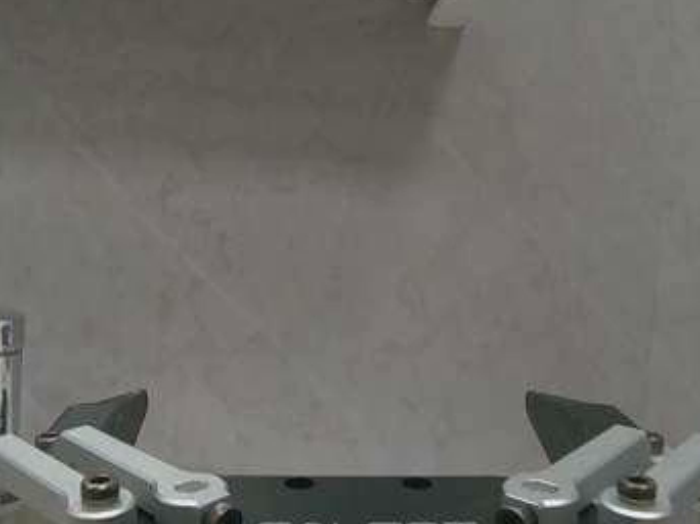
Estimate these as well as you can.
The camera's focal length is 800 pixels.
Camera distance of the surface at (x=289, y=338), in centimetres? Roughly is fine. Tell me briefly.
=> I'd say 62 cm.
camera to the surface at (x=404, y=37) distance pls
[centimetres] Roughly is fine. Tell me briefly.
=> About 62 cm.
The surface at (x=674, y=252) is how far from the camera, in centimetres? Roughly is fine. Tell me briefly.
=> It's about 64 cm away.
